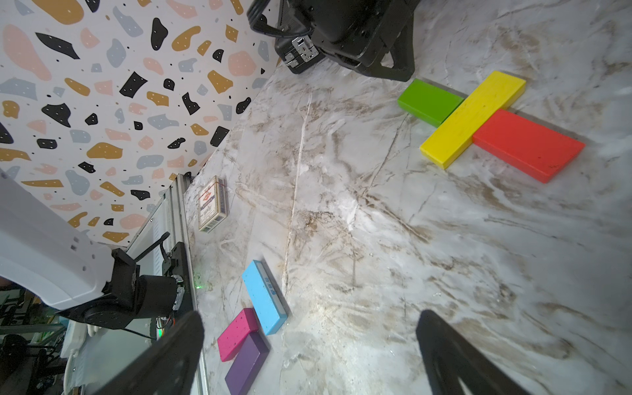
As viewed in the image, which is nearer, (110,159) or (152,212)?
(110,159)

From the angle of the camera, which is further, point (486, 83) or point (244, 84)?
point (244, 84)

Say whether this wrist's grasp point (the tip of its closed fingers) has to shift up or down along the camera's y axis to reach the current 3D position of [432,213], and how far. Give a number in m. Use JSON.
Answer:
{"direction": "up", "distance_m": 0.035}

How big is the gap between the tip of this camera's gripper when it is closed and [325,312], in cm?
15.7

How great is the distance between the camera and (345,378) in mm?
206

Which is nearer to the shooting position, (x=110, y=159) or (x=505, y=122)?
(x=505, y=122)

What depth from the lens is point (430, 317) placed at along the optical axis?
87 mm

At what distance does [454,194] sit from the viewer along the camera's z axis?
7.94 inches

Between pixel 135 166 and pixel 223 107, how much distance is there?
25.1cm

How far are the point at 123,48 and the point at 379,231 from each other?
1.788 feet

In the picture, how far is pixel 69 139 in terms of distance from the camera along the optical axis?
0.454m

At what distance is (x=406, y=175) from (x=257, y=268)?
21.4 centimetres

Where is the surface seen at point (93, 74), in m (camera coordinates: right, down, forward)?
(-0.410, -0.213, 0.416)

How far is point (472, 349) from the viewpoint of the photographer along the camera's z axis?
0.234 feet

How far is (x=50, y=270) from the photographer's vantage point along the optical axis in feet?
0.820

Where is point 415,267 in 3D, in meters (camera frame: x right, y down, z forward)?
(0.094, 0.060, 0.201)

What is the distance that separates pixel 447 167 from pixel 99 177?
69.9 cm

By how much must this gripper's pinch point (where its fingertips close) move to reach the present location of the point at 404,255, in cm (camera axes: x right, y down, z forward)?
(8.7, 0.2, 11.5)

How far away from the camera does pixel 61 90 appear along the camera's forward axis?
40.9 cm

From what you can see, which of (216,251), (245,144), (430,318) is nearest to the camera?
(430,318)

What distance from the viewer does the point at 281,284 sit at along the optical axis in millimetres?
282

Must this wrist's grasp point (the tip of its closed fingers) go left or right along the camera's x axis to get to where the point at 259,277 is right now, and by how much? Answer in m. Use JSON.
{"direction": "left", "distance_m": 0.068}

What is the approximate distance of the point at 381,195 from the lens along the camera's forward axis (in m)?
0.242

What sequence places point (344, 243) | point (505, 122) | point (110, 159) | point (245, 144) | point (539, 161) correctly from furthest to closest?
point (110, 159) > point (245, 144) > point (344, 243) > point (505, 122) > point (539, 161)

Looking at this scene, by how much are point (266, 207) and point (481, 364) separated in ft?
1.006

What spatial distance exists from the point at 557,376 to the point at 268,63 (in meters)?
0.623

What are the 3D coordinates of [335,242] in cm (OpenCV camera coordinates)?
(2.8, 5.0, 25.7)
